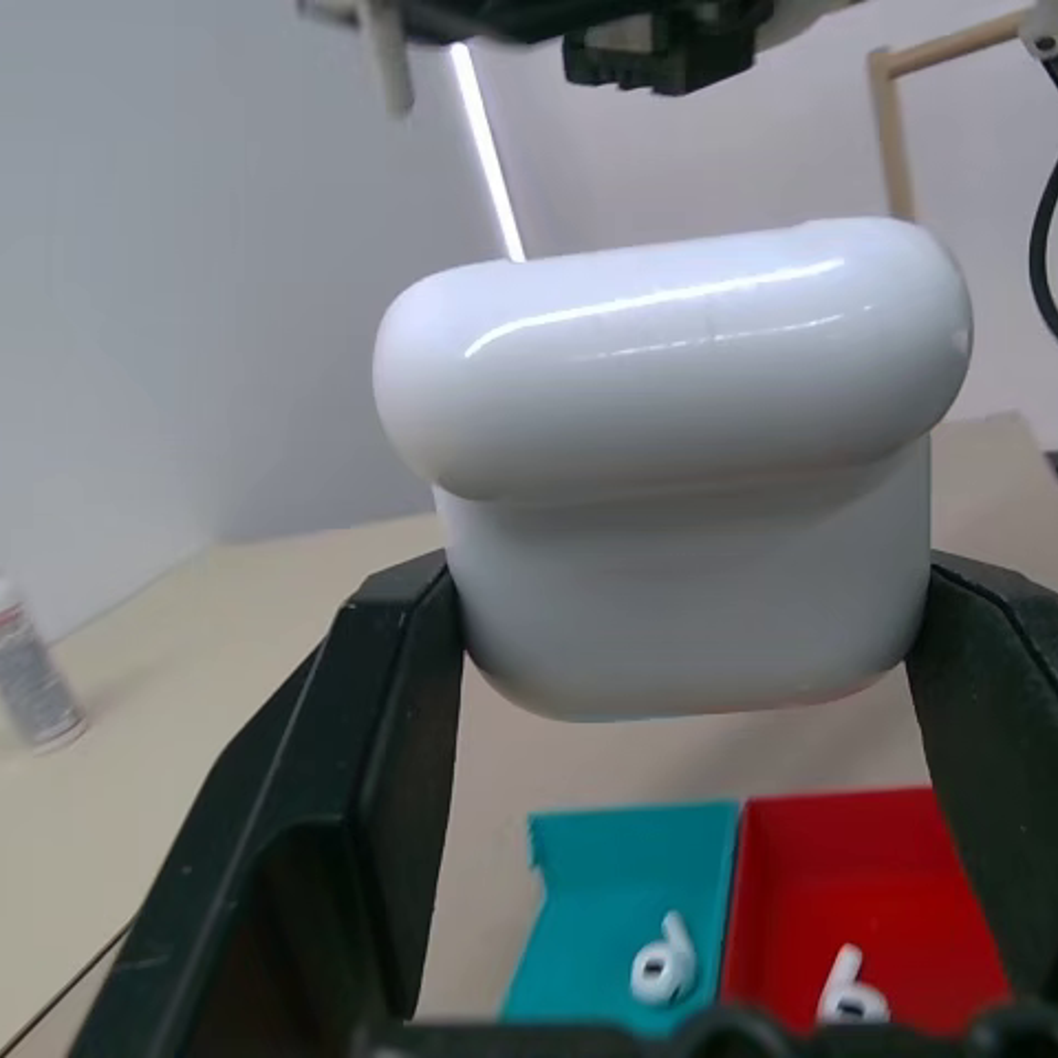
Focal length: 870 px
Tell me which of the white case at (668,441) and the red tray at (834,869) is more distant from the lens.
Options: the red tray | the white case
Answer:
the red tray
